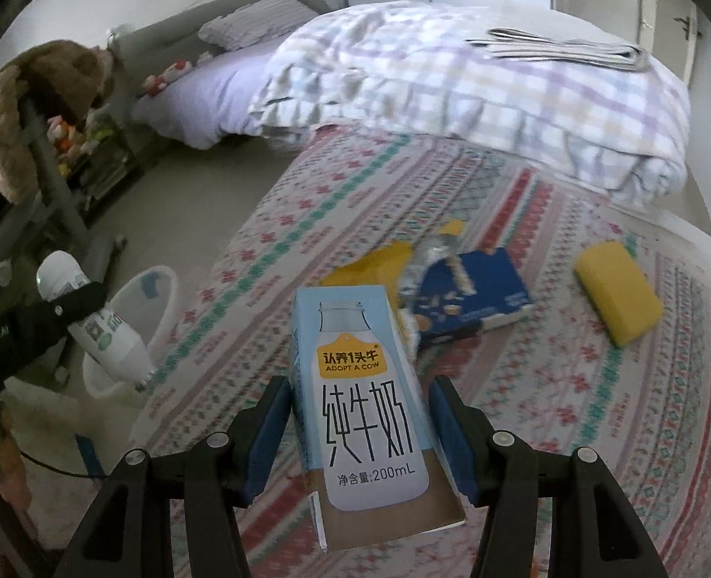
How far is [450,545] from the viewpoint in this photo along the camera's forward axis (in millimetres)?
129

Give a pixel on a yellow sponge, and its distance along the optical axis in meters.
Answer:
(619, 298), 0.169 meters

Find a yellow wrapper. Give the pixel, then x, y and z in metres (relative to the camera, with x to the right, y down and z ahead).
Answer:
(383, 265), at (0.021, -0.017, 0.219)

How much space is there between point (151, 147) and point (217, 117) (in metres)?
0.980

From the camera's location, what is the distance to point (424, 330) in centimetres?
19.2

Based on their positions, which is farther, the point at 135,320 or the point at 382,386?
the point at 135,320

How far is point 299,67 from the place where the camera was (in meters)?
0.359

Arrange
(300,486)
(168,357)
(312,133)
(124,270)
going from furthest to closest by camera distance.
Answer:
(124,270) → (312,133) → (168,357) → (300,486)

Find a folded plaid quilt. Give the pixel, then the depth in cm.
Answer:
(456,84), 26.7 cm

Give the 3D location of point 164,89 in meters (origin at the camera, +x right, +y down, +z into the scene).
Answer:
(-0.790, -0.840, 0.849)

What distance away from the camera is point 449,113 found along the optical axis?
0.927 ft

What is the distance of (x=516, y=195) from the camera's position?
28.0 cm

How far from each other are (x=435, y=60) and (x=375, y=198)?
197 mm

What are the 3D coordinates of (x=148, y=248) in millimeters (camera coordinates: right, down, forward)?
(-712, -149, 851)

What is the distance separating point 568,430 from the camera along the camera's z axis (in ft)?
0.504

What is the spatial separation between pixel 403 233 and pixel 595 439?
0.785 feet

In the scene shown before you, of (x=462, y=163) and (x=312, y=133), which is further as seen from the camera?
(x=312, y=133)

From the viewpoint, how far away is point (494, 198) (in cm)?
28.3

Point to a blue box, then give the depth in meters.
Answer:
(480, 289), 0.201 meters

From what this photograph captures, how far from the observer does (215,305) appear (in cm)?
25.8

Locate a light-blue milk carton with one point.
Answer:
(364, 401)

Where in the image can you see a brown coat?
(6, 137)

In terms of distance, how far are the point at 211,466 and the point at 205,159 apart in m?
1.386
